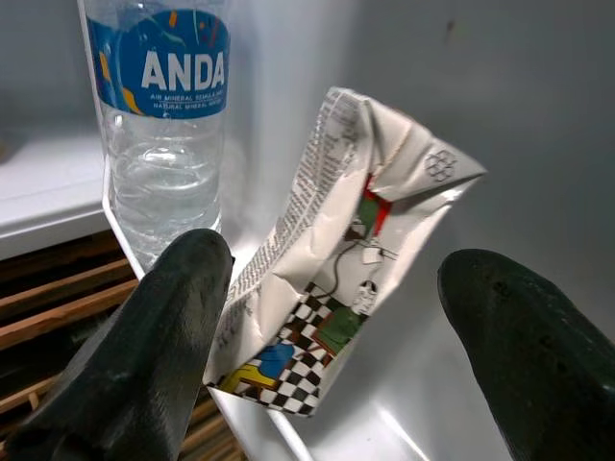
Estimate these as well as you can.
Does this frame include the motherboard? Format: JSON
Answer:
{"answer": false}
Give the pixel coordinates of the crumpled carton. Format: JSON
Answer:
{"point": [336, 259]}
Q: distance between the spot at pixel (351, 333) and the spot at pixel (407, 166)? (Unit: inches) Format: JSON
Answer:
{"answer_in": 2.0}
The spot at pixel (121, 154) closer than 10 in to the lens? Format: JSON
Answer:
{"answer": true}
